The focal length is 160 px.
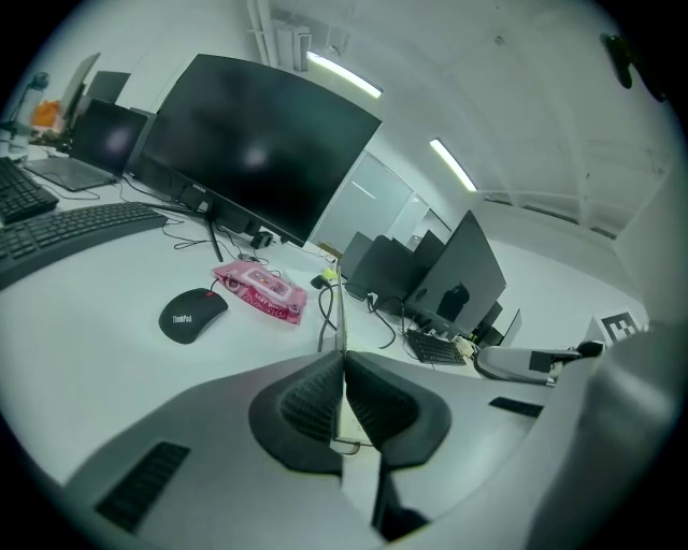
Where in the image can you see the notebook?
(341, 323)

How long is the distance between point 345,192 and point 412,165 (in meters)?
1.623

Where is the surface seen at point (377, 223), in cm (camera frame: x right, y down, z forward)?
(71.4, -100.7, 326.3)

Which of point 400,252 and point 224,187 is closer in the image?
point 224,187

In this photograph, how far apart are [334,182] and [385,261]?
1.113 ft

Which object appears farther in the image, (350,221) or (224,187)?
(350,221)

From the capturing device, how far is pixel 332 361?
92 millimetres

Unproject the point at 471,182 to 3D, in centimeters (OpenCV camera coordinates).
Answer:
(243.9, -172.6, 239.8)

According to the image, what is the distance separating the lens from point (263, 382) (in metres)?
0.060

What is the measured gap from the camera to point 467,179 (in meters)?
2.424

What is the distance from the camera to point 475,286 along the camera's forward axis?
589mm

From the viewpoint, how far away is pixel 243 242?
47.2 centimetres

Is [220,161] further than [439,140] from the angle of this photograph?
No

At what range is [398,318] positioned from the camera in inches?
26.77

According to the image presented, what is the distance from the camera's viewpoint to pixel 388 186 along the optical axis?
305.1 cm

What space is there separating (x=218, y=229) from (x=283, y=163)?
11.67 inches

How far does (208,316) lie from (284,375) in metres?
0.168

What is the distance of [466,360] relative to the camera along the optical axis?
71.0 cm
